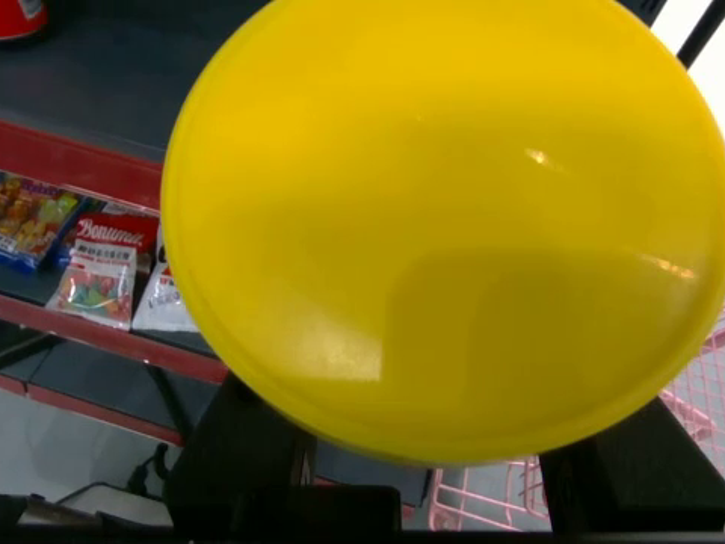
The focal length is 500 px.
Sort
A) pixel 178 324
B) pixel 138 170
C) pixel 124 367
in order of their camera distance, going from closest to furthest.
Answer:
pixel 138 170, pixel 178 324, pixel 124 367

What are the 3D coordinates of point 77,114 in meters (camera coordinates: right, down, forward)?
(-0.210, -0.117, 0.374)

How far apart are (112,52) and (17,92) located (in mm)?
78

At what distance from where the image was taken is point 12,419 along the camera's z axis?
114.2cm

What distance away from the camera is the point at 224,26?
0.44 m

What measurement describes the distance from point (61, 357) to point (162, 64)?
0.94 meters

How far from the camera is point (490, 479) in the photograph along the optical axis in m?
1.10

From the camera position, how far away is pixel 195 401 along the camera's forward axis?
1074mm

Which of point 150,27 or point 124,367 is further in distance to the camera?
point 124,367

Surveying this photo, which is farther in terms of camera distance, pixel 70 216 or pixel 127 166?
pixel 70 216

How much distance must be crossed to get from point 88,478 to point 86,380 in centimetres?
21.1

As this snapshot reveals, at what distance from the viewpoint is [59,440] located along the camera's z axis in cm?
112.3

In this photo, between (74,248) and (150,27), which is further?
(74,248)

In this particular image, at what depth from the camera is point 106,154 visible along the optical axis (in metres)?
0.36

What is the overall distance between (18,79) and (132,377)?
84.1cm

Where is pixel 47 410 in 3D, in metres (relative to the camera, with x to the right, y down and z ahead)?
(-0.714, 0.314, 1.152)

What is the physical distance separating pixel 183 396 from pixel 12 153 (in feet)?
2.60

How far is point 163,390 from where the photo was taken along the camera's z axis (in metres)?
1.08

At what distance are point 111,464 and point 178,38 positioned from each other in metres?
0.99

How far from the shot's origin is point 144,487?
42.86 inches

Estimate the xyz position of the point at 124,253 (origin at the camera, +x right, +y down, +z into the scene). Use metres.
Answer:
(-0.352, -0.028, 0.748)

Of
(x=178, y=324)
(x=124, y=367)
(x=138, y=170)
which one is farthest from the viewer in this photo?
(x=124, y=367)

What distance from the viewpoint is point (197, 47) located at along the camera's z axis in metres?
0.43
